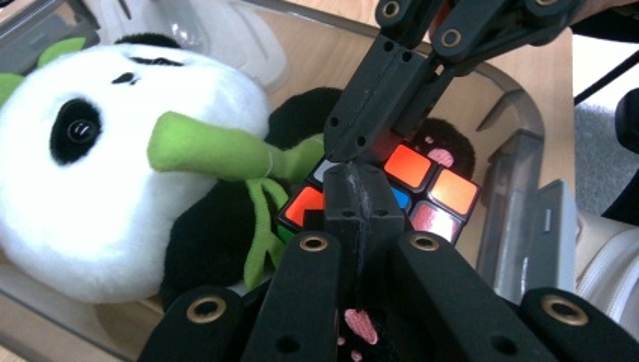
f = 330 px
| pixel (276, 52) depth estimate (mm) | 336 |
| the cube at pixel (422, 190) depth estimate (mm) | 107 |
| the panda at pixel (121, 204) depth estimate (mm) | 119 |
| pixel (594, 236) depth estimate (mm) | 319 |
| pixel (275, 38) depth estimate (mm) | 346 |
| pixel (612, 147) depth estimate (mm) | 1026 |
